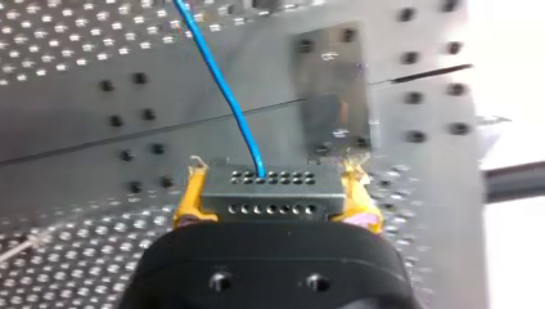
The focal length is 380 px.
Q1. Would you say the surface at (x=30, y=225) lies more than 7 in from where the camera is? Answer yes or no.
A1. Yes.

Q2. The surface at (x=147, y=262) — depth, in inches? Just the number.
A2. 3.2

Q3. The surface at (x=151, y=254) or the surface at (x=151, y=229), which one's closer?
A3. surface at (x=151, y=254)

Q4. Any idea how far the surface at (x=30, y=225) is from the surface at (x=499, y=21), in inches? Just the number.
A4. 17.8

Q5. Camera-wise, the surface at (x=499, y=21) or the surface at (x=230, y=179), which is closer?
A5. surface at (x=230, y=179)

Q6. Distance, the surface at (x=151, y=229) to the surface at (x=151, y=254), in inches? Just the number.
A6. 11.6

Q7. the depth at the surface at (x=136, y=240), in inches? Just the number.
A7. 14.3

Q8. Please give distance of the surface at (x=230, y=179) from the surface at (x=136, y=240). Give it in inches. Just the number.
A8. 10.9

